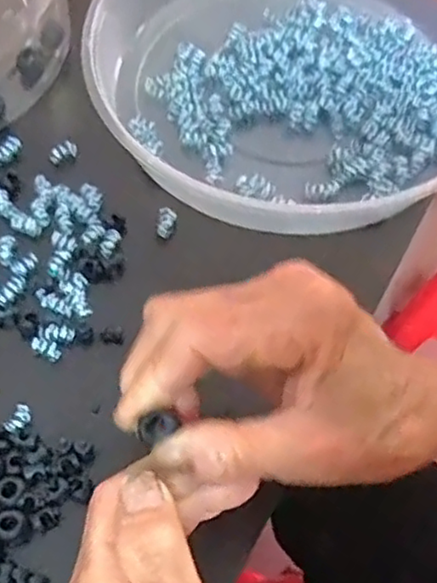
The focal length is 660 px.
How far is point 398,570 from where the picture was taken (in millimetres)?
502

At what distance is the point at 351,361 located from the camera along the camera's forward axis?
226mm

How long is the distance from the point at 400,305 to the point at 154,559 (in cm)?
116.8

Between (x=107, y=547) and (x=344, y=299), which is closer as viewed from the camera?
(x=107, y=547)

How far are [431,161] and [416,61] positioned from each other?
7.7 cm

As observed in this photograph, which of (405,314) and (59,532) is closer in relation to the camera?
(59,532)

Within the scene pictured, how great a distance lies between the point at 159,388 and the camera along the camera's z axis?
0.223 m

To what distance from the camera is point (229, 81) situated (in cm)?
42.6

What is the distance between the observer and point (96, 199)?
0.374m

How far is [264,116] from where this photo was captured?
418 millimetres

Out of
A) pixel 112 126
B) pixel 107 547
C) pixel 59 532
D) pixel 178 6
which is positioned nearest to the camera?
pixel 107 547

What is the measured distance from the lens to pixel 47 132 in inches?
18.12

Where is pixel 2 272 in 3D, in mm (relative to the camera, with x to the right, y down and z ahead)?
(-114, -9, 345)

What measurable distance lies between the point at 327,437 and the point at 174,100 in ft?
0.837

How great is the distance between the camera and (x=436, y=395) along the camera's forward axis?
0.804ft

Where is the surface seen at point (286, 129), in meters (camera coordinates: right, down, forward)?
(0.038, -0.090, 0.416)

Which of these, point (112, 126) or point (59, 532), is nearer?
point (59, 532)

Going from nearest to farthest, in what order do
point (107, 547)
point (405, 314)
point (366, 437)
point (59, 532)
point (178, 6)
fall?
point (107, 547) < point (366, 437) < point (59, 532) < point (178, 6) < point (405, 314)

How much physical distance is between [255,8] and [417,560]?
1.349 feet

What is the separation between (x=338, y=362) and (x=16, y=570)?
0.162 m

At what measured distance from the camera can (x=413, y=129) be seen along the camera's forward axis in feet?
1.357

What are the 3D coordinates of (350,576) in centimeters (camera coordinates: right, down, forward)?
(10.5, 22.5, 50.0)

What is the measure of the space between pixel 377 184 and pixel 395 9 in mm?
149
